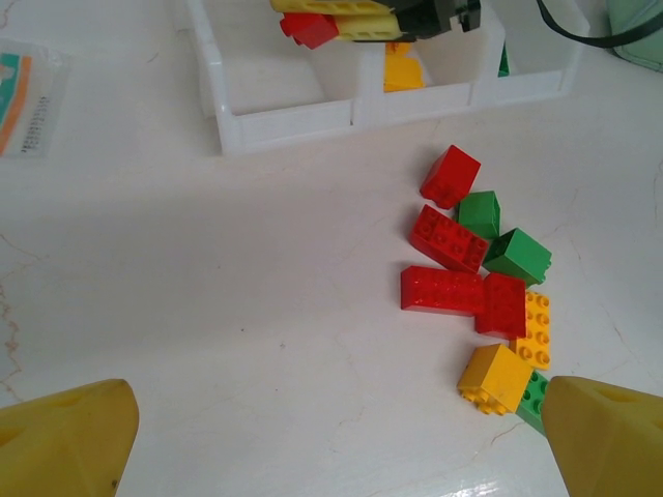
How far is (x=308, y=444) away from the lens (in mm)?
271

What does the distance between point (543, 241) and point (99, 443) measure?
39.2 centimetres

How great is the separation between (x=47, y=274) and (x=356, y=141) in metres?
0.256

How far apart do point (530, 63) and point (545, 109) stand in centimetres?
5.2

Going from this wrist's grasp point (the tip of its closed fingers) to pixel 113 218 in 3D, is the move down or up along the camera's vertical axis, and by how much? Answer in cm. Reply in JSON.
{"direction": "up", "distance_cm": 5.5}

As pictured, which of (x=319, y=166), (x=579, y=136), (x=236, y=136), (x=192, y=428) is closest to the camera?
(x=192, y=428)

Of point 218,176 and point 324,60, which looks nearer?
point 218,176

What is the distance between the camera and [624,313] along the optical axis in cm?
38.1

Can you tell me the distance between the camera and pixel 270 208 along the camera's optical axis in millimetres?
319

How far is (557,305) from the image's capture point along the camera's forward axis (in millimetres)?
363

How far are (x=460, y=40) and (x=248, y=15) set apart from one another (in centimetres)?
19.5

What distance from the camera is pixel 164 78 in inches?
13.05

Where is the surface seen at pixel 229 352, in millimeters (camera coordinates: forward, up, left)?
(277, -71, 70)

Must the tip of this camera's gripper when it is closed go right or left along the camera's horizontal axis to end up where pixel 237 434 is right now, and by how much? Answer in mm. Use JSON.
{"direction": "left", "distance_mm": 63}

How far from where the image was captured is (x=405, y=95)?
33.4 centimetres

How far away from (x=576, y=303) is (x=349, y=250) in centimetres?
22.0

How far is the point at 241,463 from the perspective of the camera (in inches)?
10.13

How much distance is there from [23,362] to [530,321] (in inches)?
14.36

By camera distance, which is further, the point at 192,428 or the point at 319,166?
the point at 319,166

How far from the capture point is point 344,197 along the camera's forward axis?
0.340 metres

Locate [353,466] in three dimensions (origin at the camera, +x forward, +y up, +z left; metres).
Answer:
(0.274, -0.148, -0.015)

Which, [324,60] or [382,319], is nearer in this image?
[382,319]

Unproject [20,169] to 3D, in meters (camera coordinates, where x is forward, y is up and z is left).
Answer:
(0.279, 0.055, 0.216)

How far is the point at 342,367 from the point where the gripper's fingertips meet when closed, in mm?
207

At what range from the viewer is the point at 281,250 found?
0.311m

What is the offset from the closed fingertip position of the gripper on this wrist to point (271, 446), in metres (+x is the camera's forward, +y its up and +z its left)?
(0.172, -0.095, 0.041)

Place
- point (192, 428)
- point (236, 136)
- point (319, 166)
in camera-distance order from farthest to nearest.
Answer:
point (319, 166)
point (236, 136)
point (192, 428)
